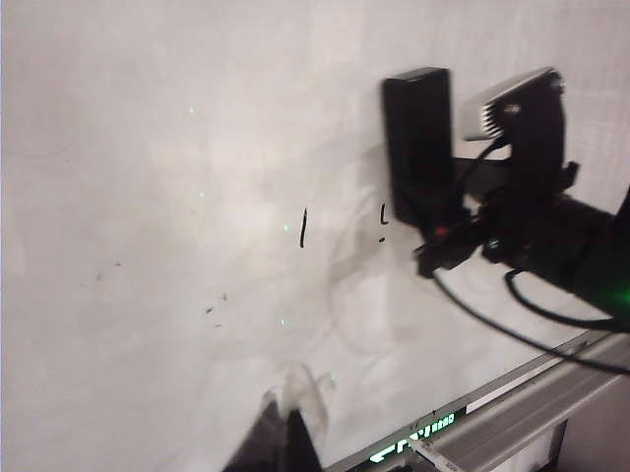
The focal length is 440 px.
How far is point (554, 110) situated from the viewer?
274mm

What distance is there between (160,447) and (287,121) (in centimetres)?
26.9

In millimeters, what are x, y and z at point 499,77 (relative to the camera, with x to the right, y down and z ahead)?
(163, -148, 411)

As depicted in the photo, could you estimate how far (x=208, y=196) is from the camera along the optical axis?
300 millimetres

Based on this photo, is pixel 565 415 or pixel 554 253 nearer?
pixel 554 253

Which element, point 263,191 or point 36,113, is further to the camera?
point 263,191

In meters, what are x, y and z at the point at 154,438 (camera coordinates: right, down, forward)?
(-0.128, 0.153, 0.343)

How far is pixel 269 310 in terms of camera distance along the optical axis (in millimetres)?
359

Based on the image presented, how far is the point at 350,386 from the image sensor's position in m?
0.45

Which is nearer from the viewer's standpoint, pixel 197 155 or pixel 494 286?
pixel 197 155

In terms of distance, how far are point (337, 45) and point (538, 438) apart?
52.8cm

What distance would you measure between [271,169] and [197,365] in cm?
15.9

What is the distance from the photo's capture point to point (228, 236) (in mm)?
318

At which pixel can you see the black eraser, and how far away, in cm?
(418, 147), 35.7 cm

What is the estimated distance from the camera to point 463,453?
52.8cm

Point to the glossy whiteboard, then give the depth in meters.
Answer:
(149, 147), 0.270 meters

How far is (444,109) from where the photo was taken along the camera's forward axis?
1.172ft

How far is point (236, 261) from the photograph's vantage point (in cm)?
32.8

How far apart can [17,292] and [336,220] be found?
0.724 ft
